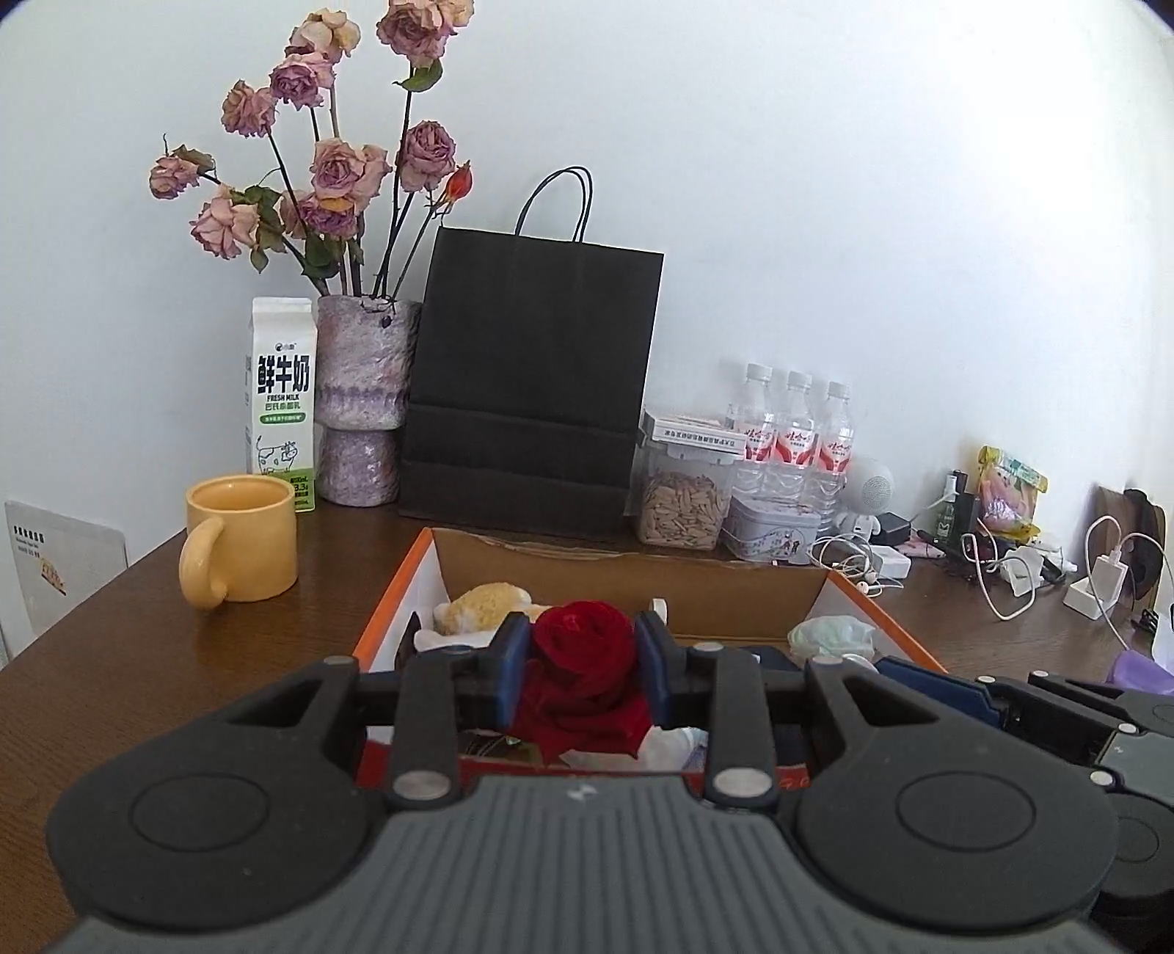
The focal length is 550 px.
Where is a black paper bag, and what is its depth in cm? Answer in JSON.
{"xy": [533, 382], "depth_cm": 58.0}
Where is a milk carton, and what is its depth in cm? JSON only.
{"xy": [281, 401], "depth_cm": 50.8}
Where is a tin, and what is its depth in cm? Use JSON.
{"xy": [771, 525], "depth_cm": 61.6}
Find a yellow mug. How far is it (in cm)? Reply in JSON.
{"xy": [239, 540], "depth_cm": 34.6}
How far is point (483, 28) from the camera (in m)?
0.545
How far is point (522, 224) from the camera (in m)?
0.625
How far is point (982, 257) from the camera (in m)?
0.668
